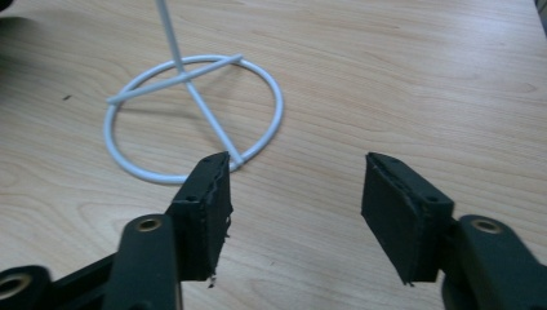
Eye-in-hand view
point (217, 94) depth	0.232 m
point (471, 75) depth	0.239 m
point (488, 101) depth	0.219 m
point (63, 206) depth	0.173 m
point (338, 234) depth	0.158 m
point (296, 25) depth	0.296 m
